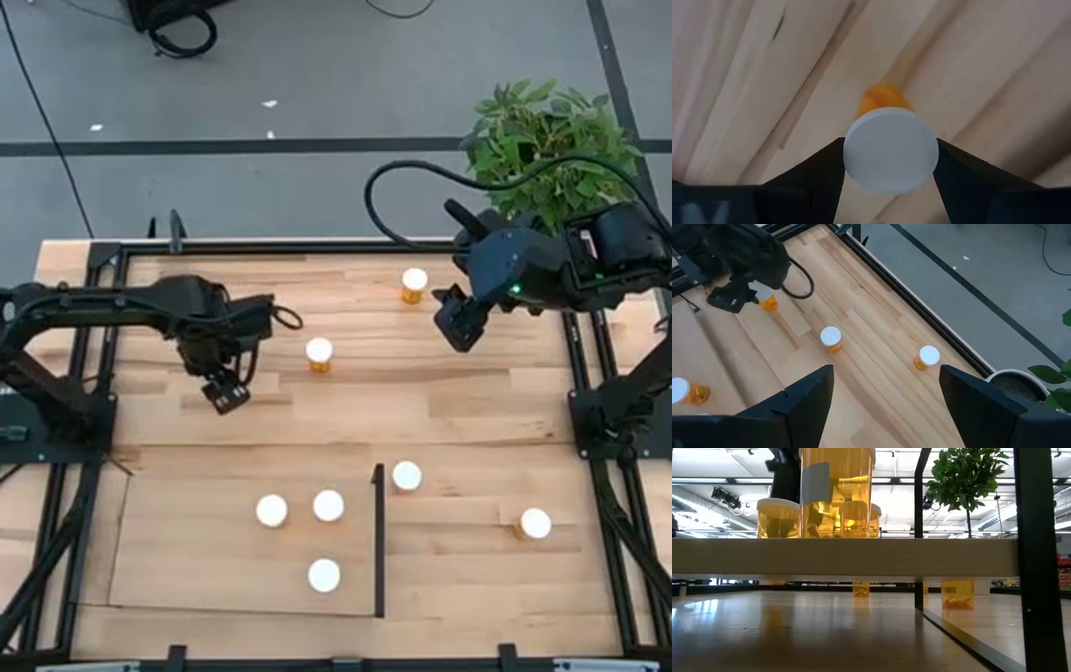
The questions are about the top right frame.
nearest to cam (pixel <718, 25>|the medicine bottle @ <891, 150>) ... The medicine bottle @ <891, 150>.
real distance the medicine bottle @ <891, 150> to pixel <976, 168> ... 4 cm.
distance camera to pixel <827, 74> ... 17 cm.
pixel <976, 168> range from camera ... 7 cm.
sensor-to-pixel <733, 41> distance ... 16 cm.
viewer distance to pixel <1060, 144> ... 20 cm.
